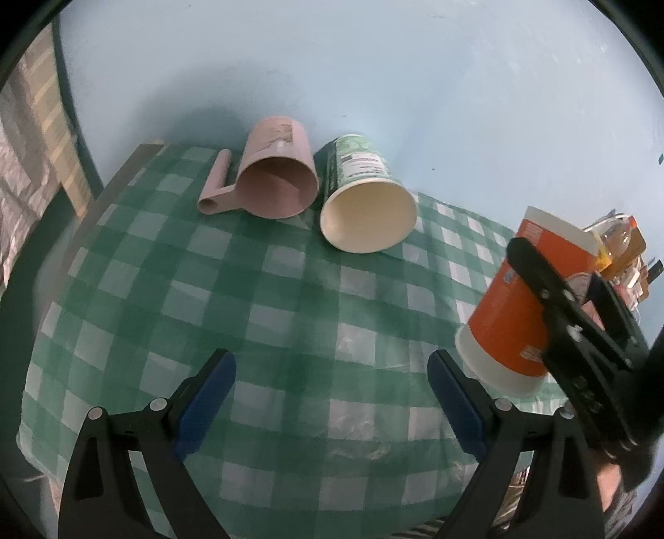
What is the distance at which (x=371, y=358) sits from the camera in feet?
0.653

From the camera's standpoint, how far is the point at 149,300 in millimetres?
163

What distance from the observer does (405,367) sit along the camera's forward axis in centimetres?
20.3

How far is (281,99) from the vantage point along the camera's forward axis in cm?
23.0

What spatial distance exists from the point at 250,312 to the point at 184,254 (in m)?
0.079

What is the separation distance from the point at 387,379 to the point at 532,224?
0.516 feet

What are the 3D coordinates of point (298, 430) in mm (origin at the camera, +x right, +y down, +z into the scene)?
(-23, 105, 154)

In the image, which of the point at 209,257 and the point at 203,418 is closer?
the point at 203,418

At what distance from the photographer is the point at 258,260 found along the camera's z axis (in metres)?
0.212

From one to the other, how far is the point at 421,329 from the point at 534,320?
0.412ft

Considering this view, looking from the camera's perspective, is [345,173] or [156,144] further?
[156,144]

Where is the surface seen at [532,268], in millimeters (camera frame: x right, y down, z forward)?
(104, -5, 102)

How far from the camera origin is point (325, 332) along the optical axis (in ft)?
0.651

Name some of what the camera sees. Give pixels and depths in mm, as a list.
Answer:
- pale blue wall (374, 75): 205 mm
- pink handled cup (276, 183): 239 mm
- green paper cup (365, 199): 220 mm

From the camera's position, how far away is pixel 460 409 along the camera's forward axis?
0.074 meters

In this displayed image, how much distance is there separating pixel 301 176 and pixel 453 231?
23.0 centimetres

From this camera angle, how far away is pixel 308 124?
0.261m

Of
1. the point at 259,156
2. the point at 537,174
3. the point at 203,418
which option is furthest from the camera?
the point at 537,174
